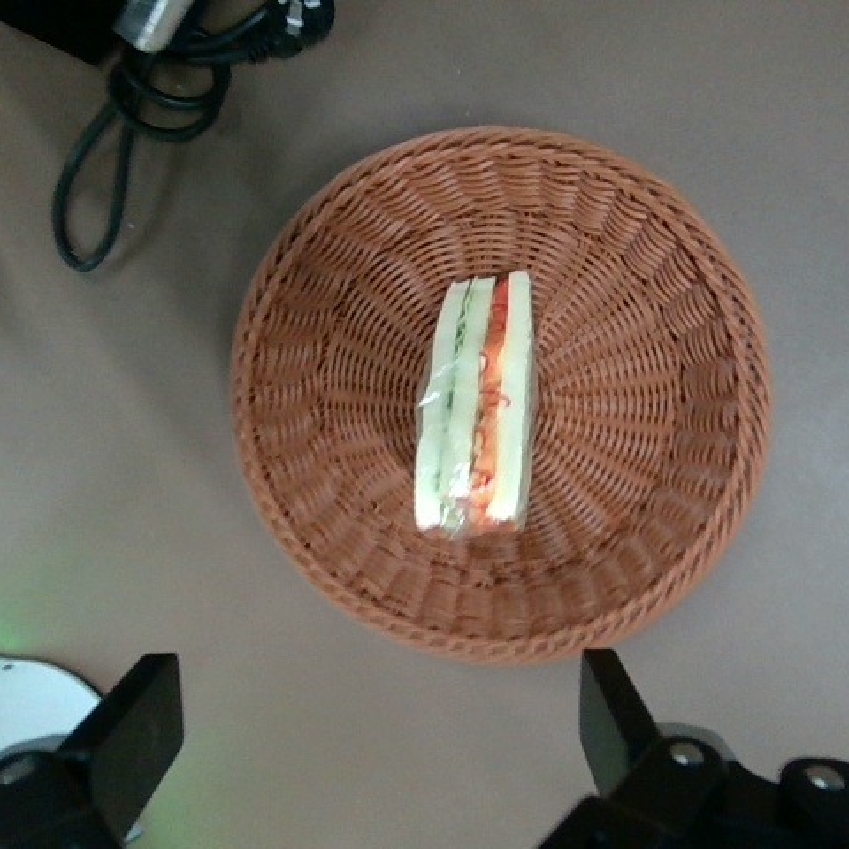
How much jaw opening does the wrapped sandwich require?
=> roughly 5.5cm
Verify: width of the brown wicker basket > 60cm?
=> no
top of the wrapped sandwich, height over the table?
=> roughly 12.9cm
